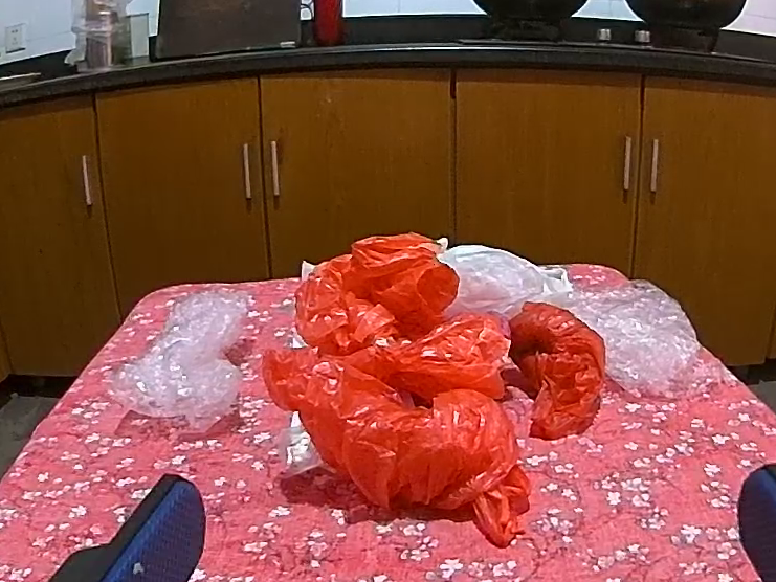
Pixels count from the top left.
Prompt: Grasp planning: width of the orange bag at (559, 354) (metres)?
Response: The width across the orange bag at (559, 354) works out to 0.060 metres.

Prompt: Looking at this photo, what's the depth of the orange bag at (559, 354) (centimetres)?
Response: The distance between the lens and the orange bag at (559, 354) is 43.0 centimetres.

